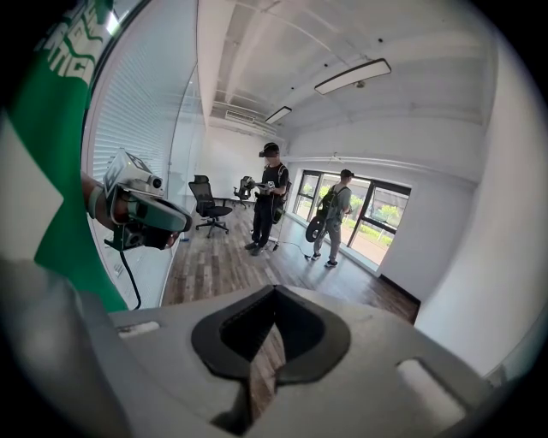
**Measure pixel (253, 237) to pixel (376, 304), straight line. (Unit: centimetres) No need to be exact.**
The distance of pixel (253, 237) from pixel (376, 304) is about 212cm.

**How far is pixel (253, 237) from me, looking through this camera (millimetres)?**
From the lens, pixel (253, 237) is about 2117mm away.

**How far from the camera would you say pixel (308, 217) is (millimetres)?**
From the viewpoint of this photo, pixel (308, 217) is 4162mm away.

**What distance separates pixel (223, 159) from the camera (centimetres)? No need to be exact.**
The estimated depth of pixel (223, 159) from the camera is 404cm.

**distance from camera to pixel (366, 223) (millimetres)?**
The estimated depth of pixel (366, 223) from the camera is 2560mm.

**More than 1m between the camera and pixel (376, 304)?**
Yes.

